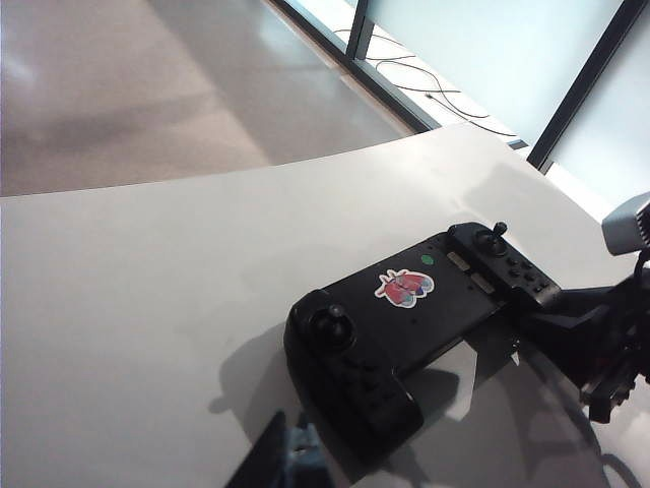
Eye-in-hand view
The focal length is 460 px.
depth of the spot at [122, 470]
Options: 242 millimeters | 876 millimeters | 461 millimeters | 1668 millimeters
242 millimeters
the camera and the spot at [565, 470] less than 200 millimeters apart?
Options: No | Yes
No
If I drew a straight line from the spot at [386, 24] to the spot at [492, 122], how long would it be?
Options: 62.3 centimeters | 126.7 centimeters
62.3 centimeters
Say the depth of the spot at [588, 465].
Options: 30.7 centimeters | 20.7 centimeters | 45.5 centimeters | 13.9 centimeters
30.7 centimeters
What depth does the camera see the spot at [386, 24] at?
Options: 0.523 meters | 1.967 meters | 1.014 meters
1.967 meters
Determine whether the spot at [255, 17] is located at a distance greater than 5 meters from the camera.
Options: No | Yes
No
